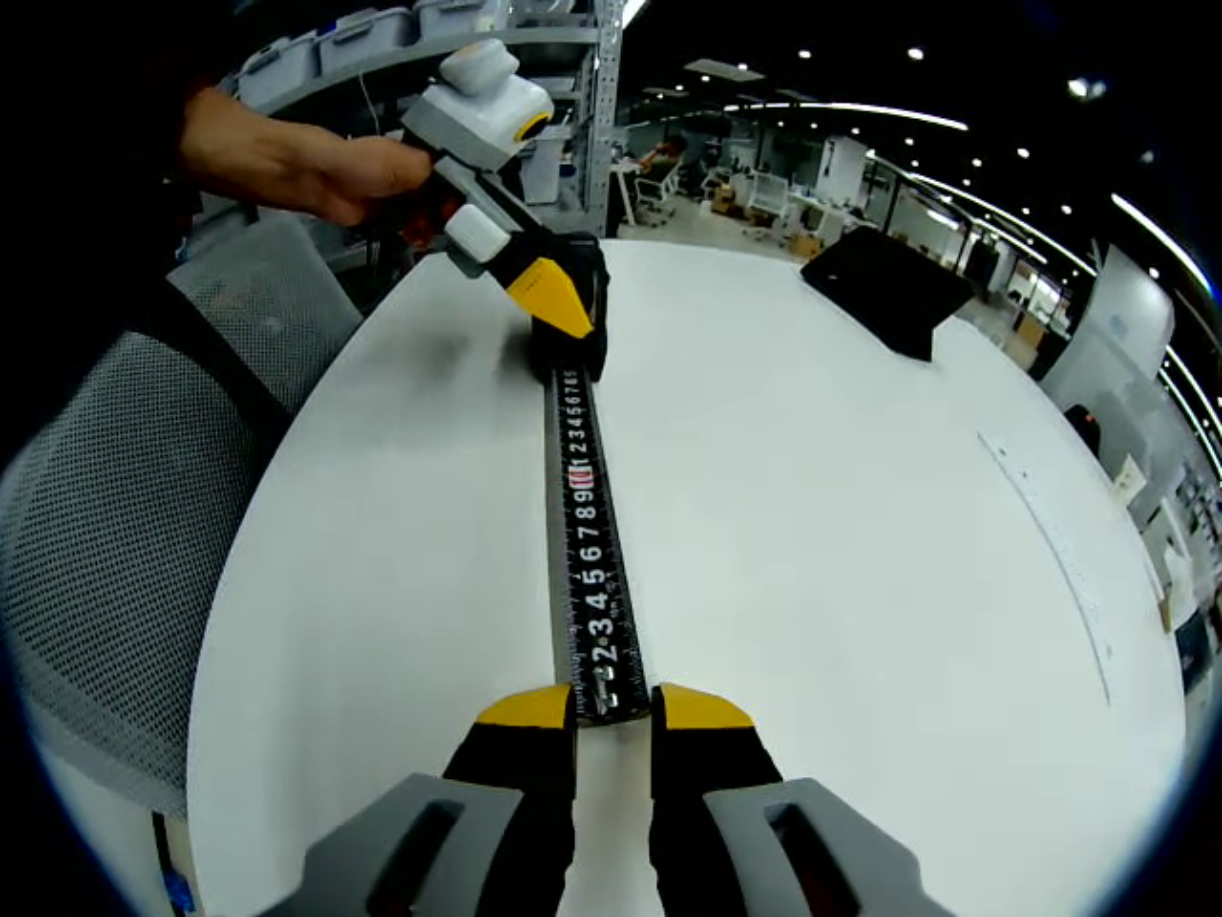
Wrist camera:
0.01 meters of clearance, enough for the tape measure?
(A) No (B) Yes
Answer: A
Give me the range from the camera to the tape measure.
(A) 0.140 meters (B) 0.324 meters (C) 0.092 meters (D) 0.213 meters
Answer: A
